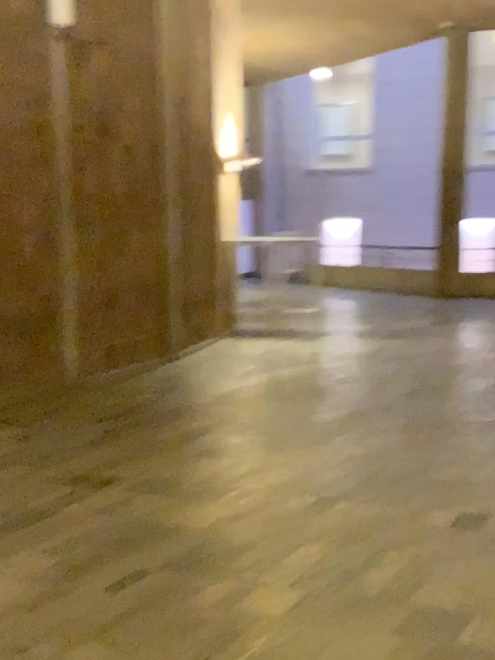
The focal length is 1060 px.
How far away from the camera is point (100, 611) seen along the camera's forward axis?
144 inches

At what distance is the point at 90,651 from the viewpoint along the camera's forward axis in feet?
10.9

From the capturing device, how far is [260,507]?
4.90 m

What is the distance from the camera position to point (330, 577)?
4010 millimetres

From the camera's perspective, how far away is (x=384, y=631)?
345 centimetres
